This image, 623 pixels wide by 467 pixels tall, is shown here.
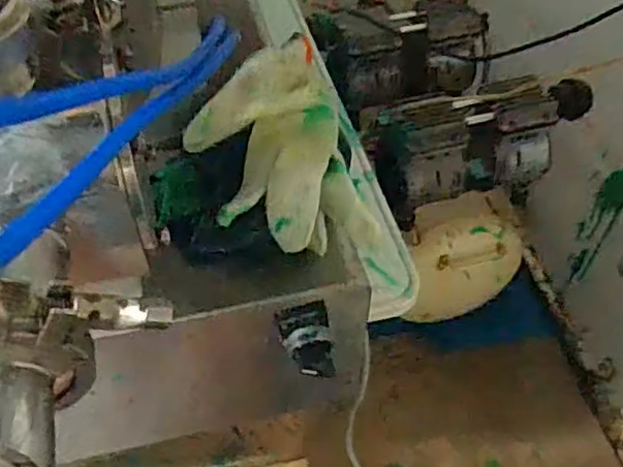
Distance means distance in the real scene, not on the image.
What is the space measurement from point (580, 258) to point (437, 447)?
0.449 m

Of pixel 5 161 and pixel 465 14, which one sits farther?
pixel 465 14

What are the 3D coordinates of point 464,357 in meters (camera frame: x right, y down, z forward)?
(0.307, 0.251, 1.367)

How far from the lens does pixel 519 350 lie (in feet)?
4.471

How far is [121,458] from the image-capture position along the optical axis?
885 millimetres

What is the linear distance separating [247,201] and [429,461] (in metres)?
1.011

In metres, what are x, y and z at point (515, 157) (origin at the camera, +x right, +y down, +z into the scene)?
(0.322, -0.120, 1.082)

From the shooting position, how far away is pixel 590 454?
4.074ft

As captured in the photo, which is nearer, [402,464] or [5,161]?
[5,161]

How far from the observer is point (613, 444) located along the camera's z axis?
124.2cm

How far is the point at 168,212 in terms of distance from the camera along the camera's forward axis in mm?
392

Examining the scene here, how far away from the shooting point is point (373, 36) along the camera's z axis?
47.77 inches

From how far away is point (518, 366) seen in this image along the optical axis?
4.394ft

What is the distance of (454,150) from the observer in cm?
104.0

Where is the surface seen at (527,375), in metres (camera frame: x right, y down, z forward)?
(0.418, 0.276, 1.326)

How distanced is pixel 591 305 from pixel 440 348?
29.4cm

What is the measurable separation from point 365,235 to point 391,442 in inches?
38.31

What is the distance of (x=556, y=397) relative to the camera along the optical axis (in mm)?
1296

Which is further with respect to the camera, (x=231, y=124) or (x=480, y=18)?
(x=480, y=18)

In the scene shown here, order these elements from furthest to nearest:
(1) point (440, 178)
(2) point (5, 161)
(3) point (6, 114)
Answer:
(1) point (440, 178), (2) point (5, 161), (3) point (6, 114)

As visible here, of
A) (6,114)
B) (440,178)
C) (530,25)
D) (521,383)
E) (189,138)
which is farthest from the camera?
(521,383)

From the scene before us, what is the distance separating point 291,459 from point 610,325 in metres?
0.659

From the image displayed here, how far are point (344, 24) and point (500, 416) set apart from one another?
779mm
